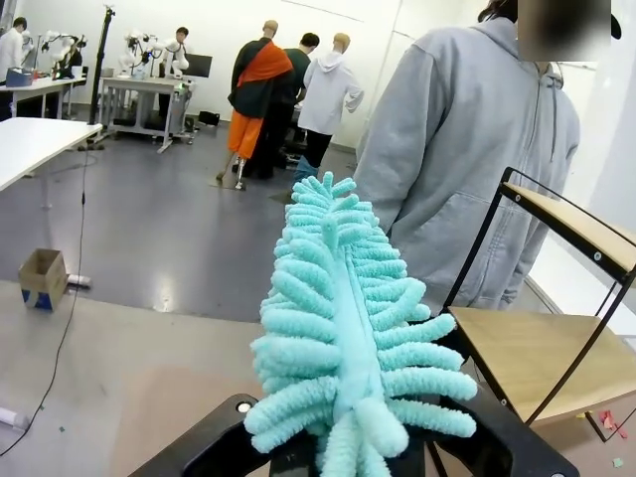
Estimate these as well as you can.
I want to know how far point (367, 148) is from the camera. 665 mm
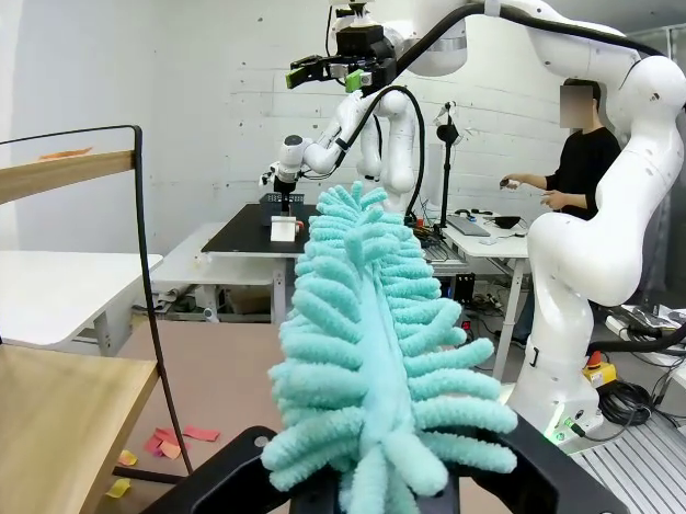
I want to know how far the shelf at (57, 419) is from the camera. 221 mm
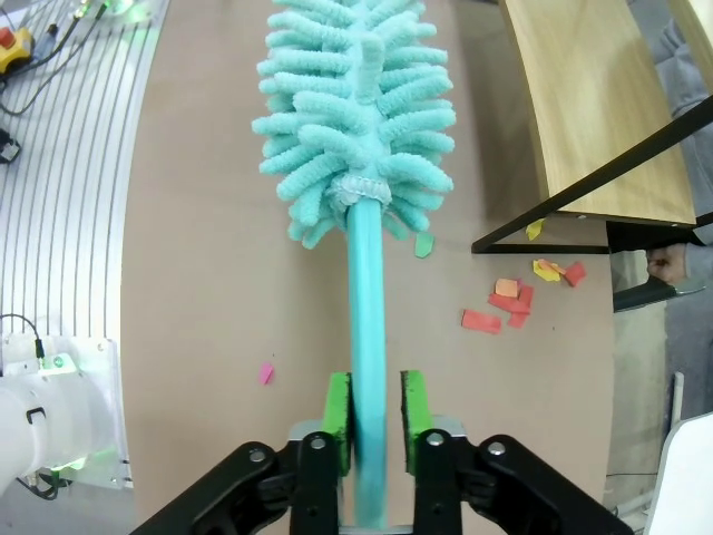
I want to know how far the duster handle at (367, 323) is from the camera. 126 mm
